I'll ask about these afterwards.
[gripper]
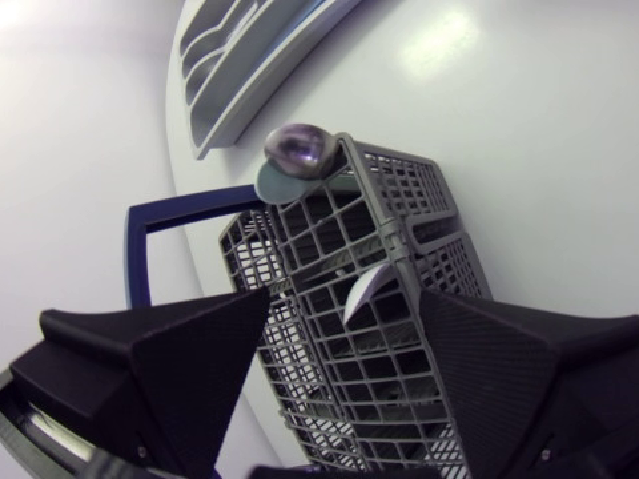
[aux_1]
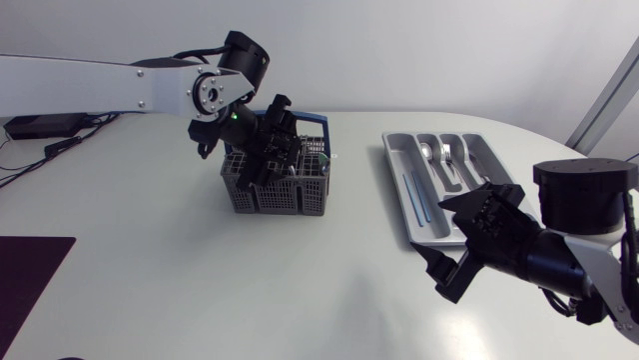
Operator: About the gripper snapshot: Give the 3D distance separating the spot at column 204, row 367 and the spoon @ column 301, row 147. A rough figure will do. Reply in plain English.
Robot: My estimate is 10 centimeters.
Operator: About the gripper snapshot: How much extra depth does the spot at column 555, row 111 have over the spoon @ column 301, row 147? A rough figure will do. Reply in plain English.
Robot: That's about 2 centimeters.
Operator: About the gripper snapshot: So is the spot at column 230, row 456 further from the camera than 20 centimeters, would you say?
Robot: yes
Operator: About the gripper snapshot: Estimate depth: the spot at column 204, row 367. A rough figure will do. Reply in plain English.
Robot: I'd estimate 7 centimeters.
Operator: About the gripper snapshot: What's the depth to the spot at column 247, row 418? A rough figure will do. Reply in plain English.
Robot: 51 centimeters, roughly.
